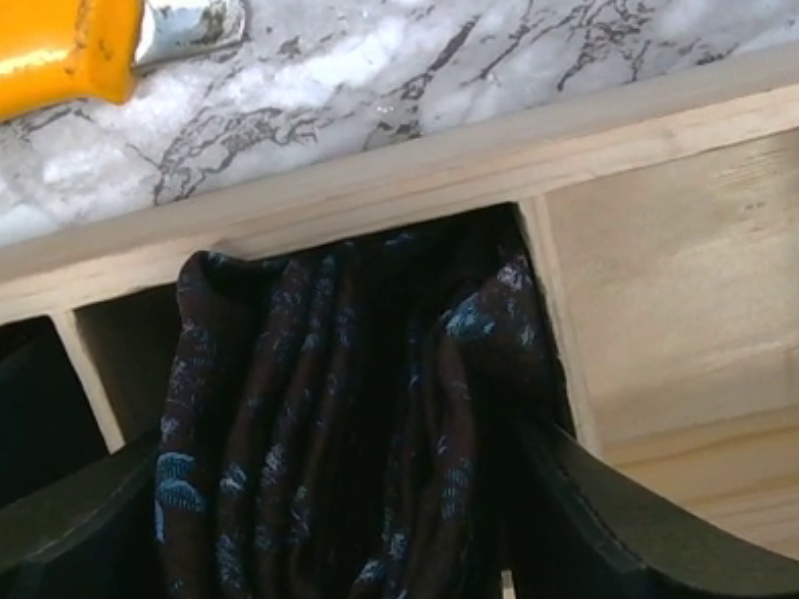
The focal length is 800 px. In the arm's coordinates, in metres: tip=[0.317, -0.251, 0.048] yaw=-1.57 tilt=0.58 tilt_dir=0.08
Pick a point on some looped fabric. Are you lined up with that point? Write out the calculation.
Looped fabric: pixel (343, 377)
Spot straight below the gripper: (361, 412)
Gap right in the image ≈ 0.000 m
Gap up in the image ≈ 0.019 m
Image right, in the arm's axes = (cos(yaw), sin(yaw)) = (cos(-1.57), sin(-1.57)) = (0.001, -1.000)
Image up, in the arm's axes = (-sin(yaw), cos(yaw)) = (1.000, 0.001)
Move = gap right × image right + gap up × image up = 0.000 × (0.001, -1.000) + 0.019 × (1.000, 0.001) = (0.019, 0.000) m
Target = tip + move = (0.317, -0.251) + (0.019, 0.000) = (0.336, -0.251) m
Distance to move = √(0.019² + 0.000²) = 0.019 m
Lined up (within 0.02 m)? 0.019 < 0.02, so yes
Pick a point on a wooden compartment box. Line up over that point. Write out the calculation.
Wooden compartment box: pixel (787, 239)
Spot straight below the gripper: (361, 412)
Gap right in the image ≈ 0.087 m
Gap up in the image ≈ 0.028 m
Image right, in the arm's axes = (cos(yaw), sin(yaw)) = (cos(-1.57), sin(-1.57)) = (0.001, -1.000)
Image up, in the arm's axes = (-sin(yaw), cos(yaw)) = (1.000, 0.001)
Move = gap right × image right + gap up × image up = 0.087 × (0.001, -1.000) + 0.028 × (1.000, 0.001) = (0.028, -0.087) m
Target = tip + move = (0.317, -0.251) + (0.028, -0.087) = (0.345, -0.338) m
Distance to move = √(0.028² + (-0.087)²) = 0.091 m
Already lined up (within 0.02 m)? 0.091 ≥ 0.02, so no
